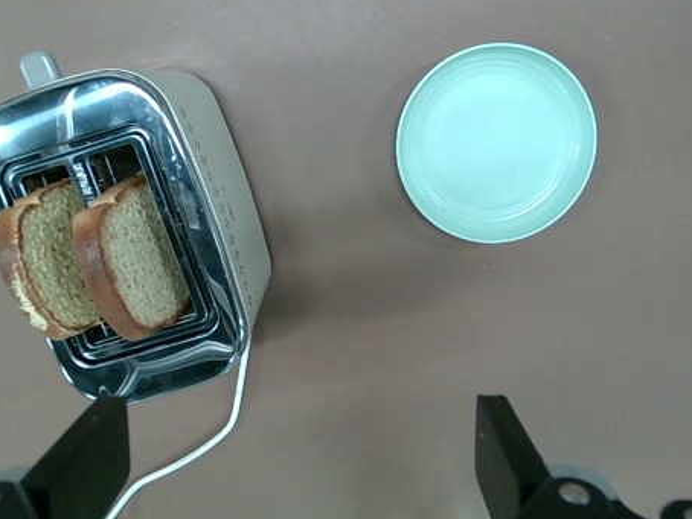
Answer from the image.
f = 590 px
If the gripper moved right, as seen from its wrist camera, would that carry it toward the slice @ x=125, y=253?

no

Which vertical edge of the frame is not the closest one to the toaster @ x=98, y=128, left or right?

right

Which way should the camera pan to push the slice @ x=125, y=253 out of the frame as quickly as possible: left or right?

right

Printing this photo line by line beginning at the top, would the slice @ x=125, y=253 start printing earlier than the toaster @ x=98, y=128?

no

